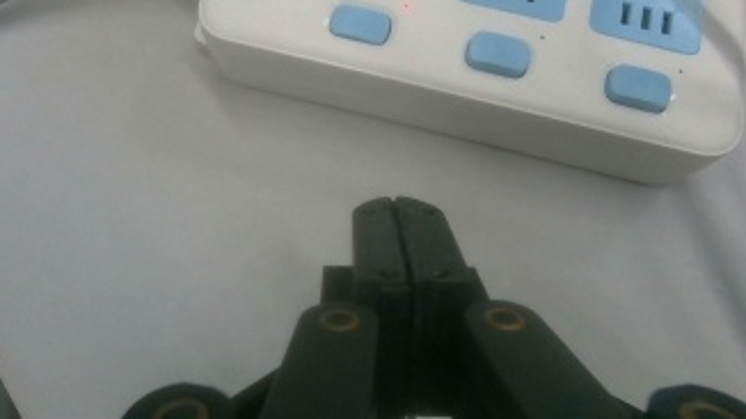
(1) How long is the blue switch in reality?
Solution: 18 mm
(2) Depth to the blue switch, please.
A) 145 mm
B) 81 mm
Solution: A
